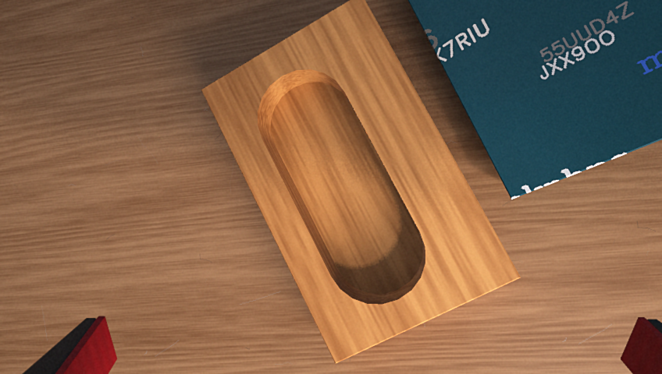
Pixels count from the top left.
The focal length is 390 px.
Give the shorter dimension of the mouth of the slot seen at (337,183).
41 millimeters.
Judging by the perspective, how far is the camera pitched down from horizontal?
80 degrees.
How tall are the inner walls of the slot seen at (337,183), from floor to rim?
18 millimeters.
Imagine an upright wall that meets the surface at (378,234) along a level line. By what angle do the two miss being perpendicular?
0 degrees.
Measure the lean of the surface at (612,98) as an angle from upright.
66 degrees.
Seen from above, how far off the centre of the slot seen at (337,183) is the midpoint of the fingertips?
41 millimeters.
